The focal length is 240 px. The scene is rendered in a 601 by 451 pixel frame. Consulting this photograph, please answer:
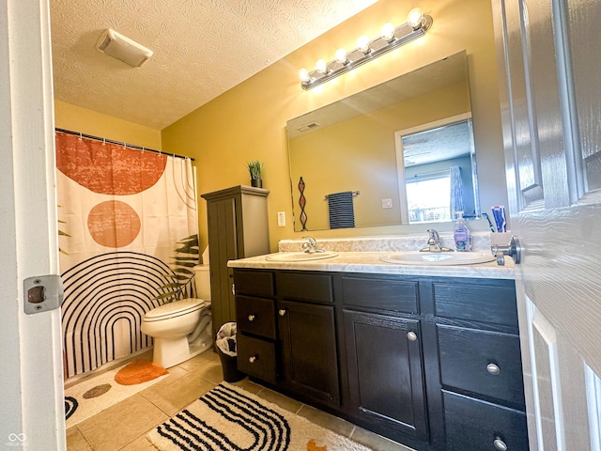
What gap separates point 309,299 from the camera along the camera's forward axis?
1257 millimetres

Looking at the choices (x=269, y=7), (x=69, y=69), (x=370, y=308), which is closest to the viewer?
(x=370, y=308)

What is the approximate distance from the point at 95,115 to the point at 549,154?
3.42m

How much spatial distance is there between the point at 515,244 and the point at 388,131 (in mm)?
1138

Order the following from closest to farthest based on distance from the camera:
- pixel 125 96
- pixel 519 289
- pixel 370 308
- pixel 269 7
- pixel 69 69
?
pixel 519 289 → pixel 370 308 → pixel 269 7 → pixel 69 69 → pixel 125 96

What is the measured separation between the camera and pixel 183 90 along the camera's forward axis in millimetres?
2273

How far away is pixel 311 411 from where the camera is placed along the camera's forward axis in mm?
1336

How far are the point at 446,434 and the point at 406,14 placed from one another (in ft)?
7.09

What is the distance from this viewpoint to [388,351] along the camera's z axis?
41.1 inches

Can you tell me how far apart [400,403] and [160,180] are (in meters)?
2.55

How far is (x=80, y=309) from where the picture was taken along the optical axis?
73.5 inches

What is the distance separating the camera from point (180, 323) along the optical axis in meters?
1.88

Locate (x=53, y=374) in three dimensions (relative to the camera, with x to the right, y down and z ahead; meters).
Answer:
(-0.45, 0.27, 0.44)

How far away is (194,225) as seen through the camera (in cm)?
260

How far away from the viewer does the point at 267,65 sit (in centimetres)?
203

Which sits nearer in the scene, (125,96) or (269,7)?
(269,7)

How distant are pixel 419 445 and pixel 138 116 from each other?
11.6 feet

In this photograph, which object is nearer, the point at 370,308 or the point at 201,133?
the point at 370,308

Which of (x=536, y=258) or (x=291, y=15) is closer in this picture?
(x=536, y=258)

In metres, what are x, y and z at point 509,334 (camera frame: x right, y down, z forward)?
(0.71, 0.37, 0.80)

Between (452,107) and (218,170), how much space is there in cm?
204

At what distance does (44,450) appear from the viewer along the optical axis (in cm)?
42

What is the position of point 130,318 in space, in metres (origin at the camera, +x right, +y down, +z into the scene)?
(-1.51, 0.83, 2.11)
